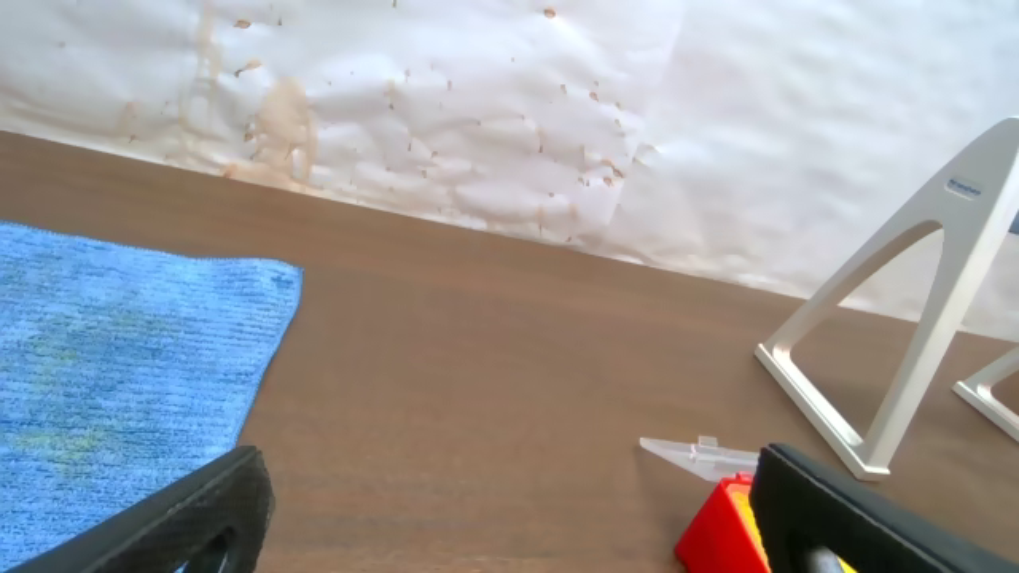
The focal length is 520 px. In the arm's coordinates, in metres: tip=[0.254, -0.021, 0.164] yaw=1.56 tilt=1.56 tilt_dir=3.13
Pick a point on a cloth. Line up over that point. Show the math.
Cloth: pixel (144, 328)
Where the gripper would land: below the image
Error right in the image ≈ -0.205 m
Error up in the image ≈ 0.198 m
Image right, in the arm's axes = (cos(yaw), sin(yaw)) = (cos(1.56), sin(1.56)) = (0.011, 1.000)
Image up, in the arm's axes = (-sin(yaw), cos(yaw)) = (-1.000, 0.011)
Move = error right × image right + error up × image up = -0.205 × (0.011, 1.000) + 0.198 × (-1.000, 0.011) = (-0.200, -0.203) m
Target = tip + move = (0.254, -0.021) + (-0.200, -0.203) = (0.054, -0.224) m
Length of the move = √((-0.200)² + (-0.203)²) = 0.285 m
Lined up to begin with (within 0.02 m)? 0.285 ≥ 0.02, so no
